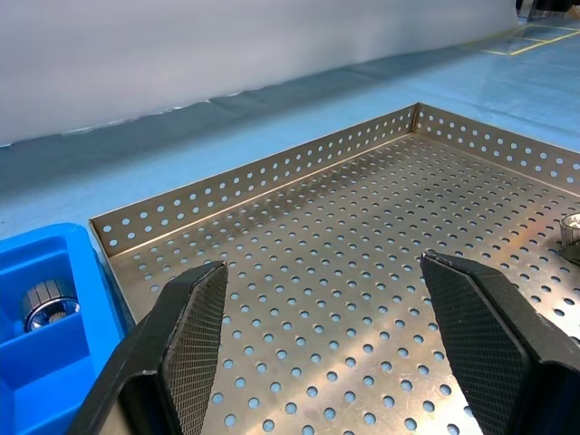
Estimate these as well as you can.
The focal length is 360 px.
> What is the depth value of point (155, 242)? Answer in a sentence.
Seen from the camera, point (155, 242) lies at a depth of 29.6 cm.
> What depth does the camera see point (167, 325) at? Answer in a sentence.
The camera is separated from point (167, 325) by 6.9 cm.
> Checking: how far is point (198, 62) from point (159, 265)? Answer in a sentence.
The actual distance between point (198, 62) and point (159, 265) is close to 40.6 cm.
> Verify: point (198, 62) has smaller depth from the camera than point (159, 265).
No
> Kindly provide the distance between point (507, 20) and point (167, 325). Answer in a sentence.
Measured point to point, point (507, 20) and point (167, 325) are 124.8 cm apart.
